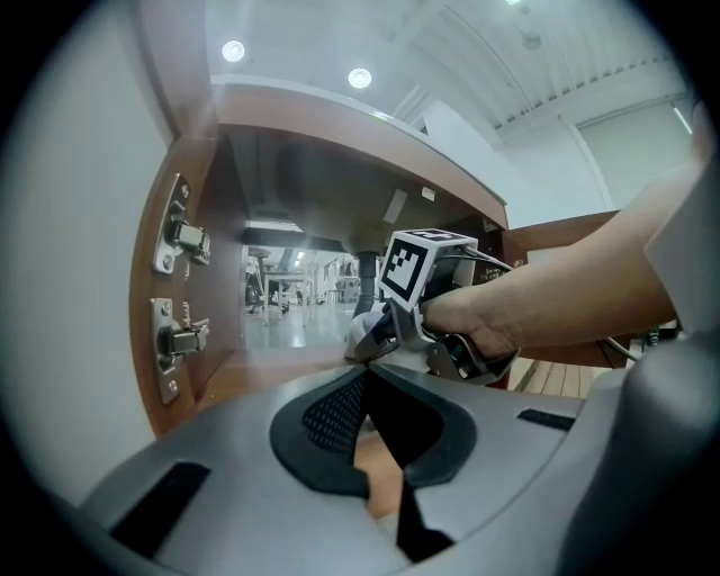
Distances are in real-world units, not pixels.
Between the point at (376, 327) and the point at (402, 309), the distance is 4.9 cm.
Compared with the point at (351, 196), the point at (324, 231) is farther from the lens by 9.3 cm.
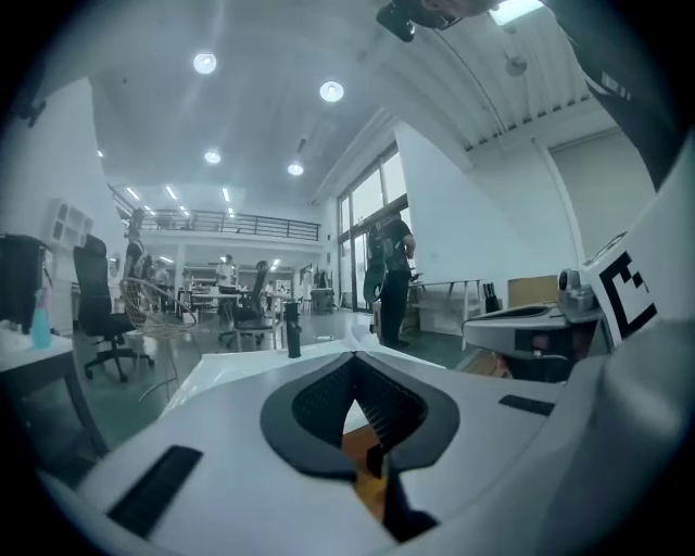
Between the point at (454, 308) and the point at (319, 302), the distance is 395.8 cm.
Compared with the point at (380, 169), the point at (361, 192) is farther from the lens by 93.9 cm.
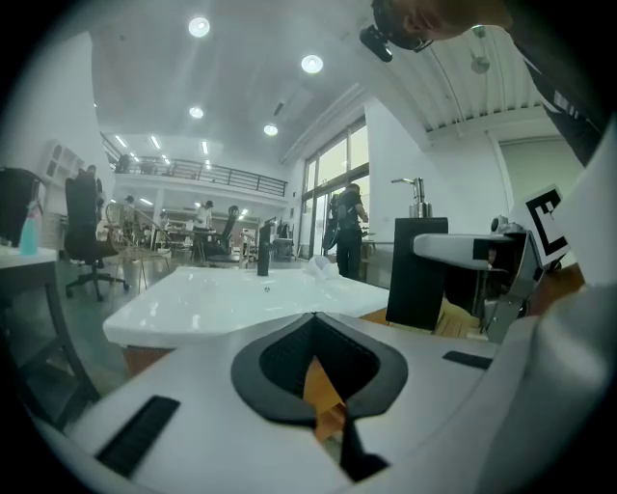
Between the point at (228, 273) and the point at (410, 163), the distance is 300.7 cm.
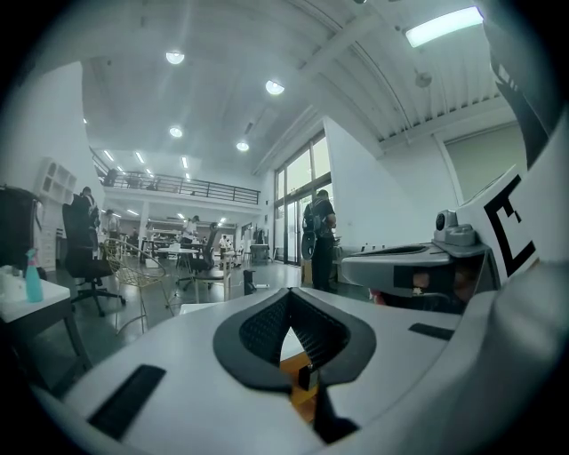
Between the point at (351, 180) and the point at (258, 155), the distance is 486.7 cm.
